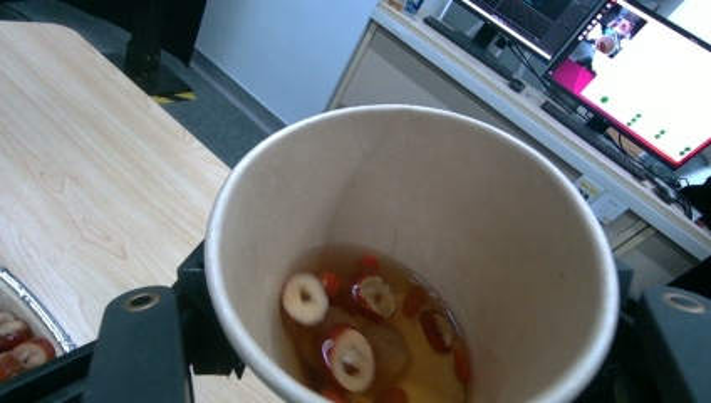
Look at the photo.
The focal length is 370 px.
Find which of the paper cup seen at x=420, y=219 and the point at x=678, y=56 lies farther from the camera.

The point at x=678, y=56

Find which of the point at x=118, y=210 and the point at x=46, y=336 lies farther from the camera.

The point at x=118, y=210

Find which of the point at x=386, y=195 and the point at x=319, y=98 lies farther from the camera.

The point at x=319, y=98

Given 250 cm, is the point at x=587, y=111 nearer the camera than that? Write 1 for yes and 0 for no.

1

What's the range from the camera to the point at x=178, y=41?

Approximately 149.3 cm

